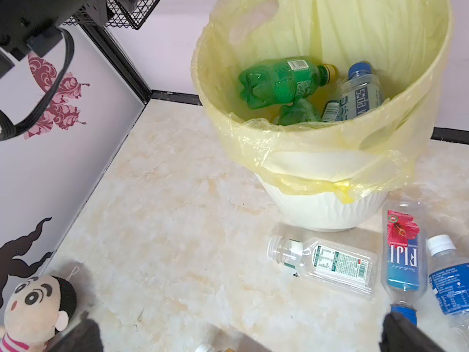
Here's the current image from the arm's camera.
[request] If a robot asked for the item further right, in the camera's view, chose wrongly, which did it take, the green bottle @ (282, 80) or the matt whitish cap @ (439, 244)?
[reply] the green bottle
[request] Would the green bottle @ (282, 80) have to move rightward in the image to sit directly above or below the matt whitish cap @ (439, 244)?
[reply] yes
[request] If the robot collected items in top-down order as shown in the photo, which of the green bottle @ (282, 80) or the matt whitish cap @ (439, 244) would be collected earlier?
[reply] the green bottle
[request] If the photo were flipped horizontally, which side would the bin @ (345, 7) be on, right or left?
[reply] left
